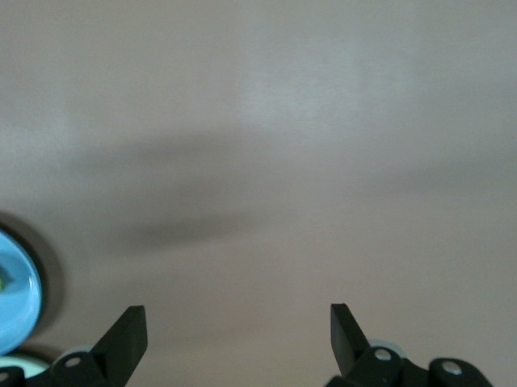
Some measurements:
How far apart sideways are the gripper tips and the blue plate at x=20, y=286, and in what direction (centimetres)? Number only. Positive means right. Answer: -30.2
What's the remaining forward stroke to the blue plate at x=20, y=286 (centimetres)? Number only. Answer: 23.6
